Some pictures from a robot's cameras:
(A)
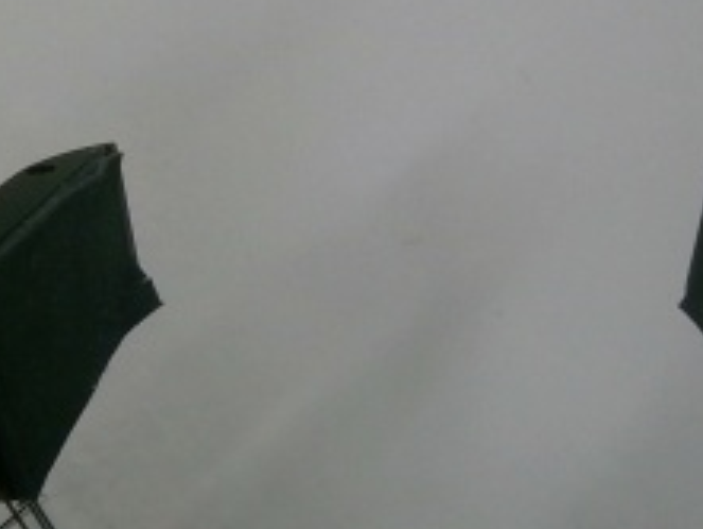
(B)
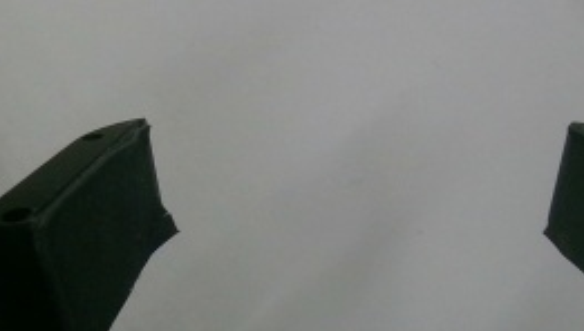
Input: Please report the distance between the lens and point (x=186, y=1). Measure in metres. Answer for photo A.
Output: 0.219 metres.
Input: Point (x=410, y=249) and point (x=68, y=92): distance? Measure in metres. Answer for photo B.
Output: 0.152 metres.
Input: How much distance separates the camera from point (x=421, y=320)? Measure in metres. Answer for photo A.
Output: 0.185 metres.
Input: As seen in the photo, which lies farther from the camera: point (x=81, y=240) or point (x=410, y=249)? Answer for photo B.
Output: Point (x=410, y=249).
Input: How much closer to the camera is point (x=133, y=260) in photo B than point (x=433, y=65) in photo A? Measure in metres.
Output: 0.117 metres.
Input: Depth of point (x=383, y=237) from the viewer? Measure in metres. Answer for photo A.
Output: 0.193 metres.
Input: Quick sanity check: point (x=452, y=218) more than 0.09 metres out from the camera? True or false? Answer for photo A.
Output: True.
